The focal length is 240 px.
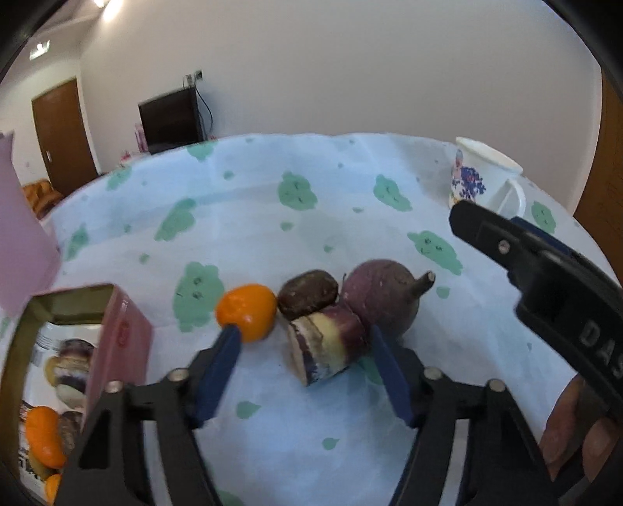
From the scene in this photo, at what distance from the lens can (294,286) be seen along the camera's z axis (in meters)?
0.15

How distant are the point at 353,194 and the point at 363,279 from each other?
184 mm

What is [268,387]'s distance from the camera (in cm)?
12.4

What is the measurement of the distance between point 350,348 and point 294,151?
0.25 metres

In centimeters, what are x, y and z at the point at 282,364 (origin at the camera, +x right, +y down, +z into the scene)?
(-1.4, 5.9, 13.5)

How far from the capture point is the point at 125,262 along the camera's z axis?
0.20 meters

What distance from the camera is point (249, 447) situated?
97mm

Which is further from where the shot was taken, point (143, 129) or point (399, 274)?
point (143, 129)

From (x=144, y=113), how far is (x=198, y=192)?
2.01m

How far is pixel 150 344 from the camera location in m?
0.14

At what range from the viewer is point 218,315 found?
5.21 inches

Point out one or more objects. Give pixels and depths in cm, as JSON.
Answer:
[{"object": "tablecloth", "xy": [252, 218], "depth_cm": 24.2}, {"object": "tangerine", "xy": [248, 311], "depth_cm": 13.2}, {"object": "open pink tin", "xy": [117, 346], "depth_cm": 10.0}, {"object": "purple stemmed fruit", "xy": [384, 297], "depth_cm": 12.0}, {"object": "dark round fruit", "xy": [307, 292], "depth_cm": 14.5}]

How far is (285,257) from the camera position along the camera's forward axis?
0.663 feet

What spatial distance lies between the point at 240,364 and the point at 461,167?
12.12 inches

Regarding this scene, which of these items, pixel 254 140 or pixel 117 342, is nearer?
pixel 117 342

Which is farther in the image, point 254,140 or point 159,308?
point 254,140

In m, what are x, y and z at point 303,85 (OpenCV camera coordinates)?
(-0.011, -0.971, 1.008)

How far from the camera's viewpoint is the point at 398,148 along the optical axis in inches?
11.78
